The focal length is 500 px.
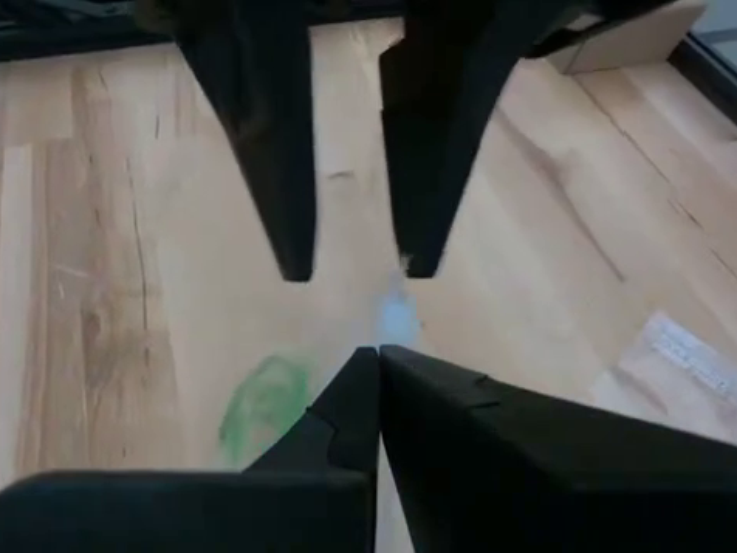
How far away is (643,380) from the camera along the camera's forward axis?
28.1 cm

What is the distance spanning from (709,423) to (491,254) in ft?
0.467

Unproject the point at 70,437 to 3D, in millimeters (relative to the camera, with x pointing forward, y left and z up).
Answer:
(223, 140, -76)

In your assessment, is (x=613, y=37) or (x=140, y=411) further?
(x=613, y=37)

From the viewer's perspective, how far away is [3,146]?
315mm

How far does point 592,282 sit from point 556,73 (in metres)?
0.211

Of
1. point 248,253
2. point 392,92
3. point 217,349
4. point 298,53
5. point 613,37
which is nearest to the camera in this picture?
point 298,53

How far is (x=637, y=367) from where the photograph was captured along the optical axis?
285mm

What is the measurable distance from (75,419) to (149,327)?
0.056m

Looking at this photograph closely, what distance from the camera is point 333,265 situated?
0.296 m

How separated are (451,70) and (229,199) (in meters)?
0.217

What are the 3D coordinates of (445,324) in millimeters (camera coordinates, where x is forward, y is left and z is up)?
(284, -42, -27)

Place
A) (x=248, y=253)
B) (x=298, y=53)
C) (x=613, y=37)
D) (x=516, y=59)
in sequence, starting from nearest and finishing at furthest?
(x=298, y=53)
(x=516, y=59)
(x=248, y=253)
(x=613, y=37)

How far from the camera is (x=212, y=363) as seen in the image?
0.830 ft

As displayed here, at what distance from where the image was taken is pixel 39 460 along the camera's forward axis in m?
0.216

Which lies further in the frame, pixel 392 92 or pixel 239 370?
pixel 239 370

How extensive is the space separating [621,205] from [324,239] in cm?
20.6

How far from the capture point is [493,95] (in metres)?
0.128

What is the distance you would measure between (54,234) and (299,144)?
245mm

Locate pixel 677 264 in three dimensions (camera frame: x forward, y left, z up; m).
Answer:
(0.331, -0.194, 0.008)

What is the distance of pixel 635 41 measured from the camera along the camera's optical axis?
1.404ft

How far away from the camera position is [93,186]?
30.6cm
